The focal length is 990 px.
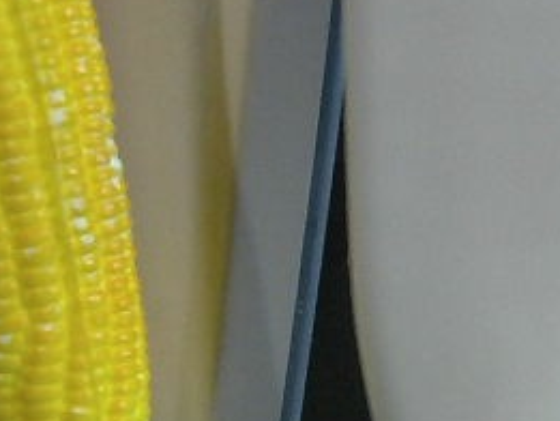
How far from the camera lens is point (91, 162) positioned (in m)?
0.217

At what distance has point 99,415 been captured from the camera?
22.4cm

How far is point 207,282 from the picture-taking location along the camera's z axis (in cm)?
25.8

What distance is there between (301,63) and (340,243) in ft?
0.155

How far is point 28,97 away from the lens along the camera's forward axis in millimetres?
209

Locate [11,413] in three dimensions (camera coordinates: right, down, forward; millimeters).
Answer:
(-57, 43, 220)

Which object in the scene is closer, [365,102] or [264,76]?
[365,102]

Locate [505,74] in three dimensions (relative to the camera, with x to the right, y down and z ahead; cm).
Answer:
(2.3, -1.4, 10.0)

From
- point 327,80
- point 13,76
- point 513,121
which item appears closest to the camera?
point 513,121

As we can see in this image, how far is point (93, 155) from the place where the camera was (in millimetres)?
218

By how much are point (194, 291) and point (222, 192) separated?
0.027 metres

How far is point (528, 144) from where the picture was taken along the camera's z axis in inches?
3.94

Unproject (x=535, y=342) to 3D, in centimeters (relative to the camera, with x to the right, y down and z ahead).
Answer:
(2.7, 1.4, 10.2)

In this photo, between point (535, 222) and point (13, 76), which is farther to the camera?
point (13, 76)

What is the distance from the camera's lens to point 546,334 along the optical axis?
0.102 m

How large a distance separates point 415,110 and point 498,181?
1.1cm

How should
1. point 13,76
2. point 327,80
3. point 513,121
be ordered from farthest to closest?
1. point 327,80
2. point 13,76
3. point 513,121

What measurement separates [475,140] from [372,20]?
0.056ft

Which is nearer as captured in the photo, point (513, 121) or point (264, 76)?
point (513, 121)

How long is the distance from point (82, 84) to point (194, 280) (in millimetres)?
64

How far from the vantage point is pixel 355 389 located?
0.864 feet

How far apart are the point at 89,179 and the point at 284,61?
5.9 cm

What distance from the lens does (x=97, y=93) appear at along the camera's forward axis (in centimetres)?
22.0
